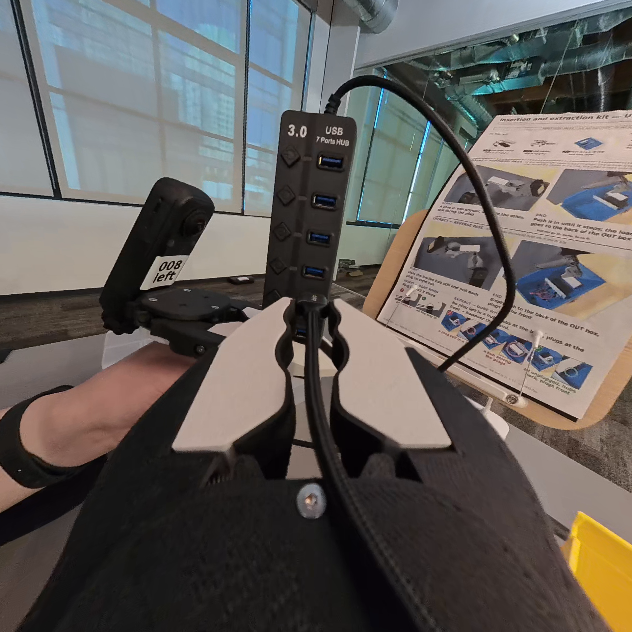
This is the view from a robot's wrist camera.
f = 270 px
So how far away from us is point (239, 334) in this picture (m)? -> About 0.101 m
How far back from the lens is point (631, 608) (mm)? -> About 228 mm
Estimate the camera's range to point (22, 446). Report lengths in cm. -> About 17.2 cm
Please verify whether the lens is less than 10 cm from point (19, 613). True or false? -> False
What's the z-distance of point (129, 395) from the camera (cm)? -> About 17.5 cm
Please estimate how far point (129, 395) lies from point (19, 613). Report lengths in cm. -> About 21.7 cm
